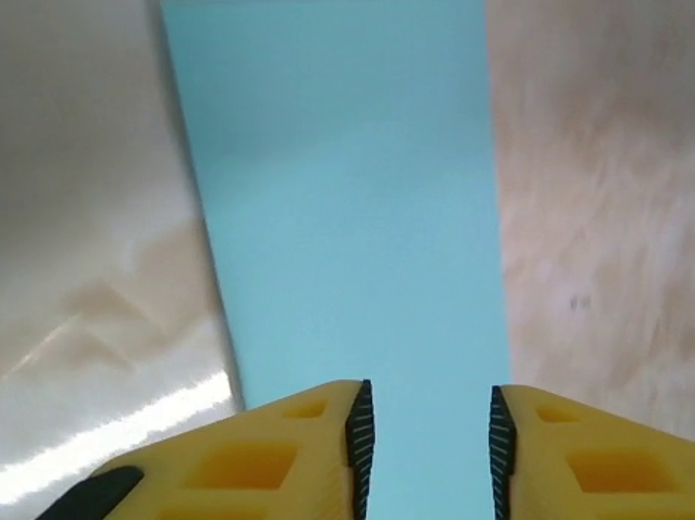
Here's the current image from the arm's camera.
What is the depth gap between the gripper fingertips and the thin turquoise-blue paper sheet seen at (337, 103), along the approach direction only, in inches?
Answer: Around 3.1 in to go.
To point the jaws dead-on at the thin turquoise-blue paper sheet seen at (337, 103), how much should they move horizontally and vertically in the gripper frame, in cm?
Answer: Shift 2.5 cm to the left and 2.6 cm up.
